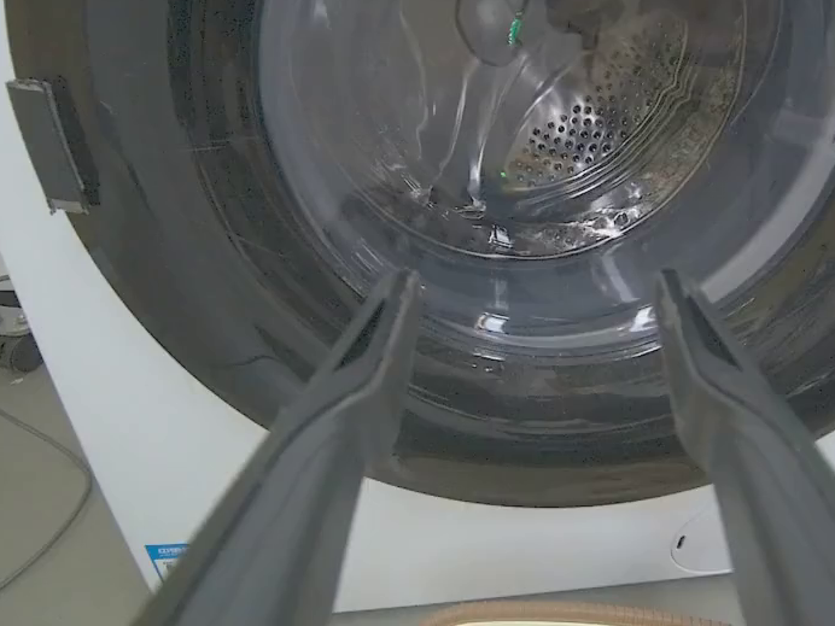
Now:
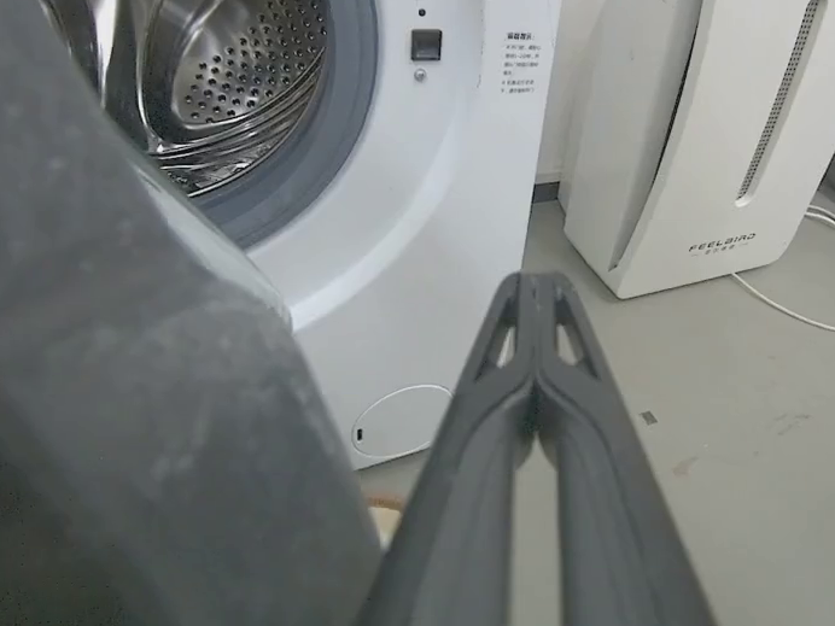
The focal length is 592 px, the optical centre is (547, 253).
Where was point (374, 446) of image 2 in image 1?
[689, 559]
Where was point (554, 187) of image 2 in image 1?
out of view
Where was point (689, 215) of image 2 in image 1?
out of view
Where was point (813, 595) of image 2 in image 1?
out of view
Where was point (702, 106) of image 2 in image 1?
out of view
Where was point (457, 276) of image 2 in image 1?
out of view
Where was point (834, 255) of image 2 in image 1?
out of view
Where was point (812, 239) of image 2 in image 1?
out of view
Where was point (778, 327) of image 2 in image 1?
out of view
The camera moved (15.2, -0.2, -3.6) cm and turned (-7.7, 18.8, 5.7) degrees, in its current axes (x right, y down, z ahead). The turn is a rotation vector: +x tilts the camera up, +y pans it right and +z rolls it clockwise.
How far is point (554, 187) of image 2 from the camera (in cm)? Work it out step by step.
In image 1: out of view, so can't triangulate
Depth ≈ 118.0 cm
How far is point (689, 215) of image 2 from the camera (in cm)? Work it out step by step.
In image 1: out of view, so can't triangulate
Depth ≈ 87.5 cm
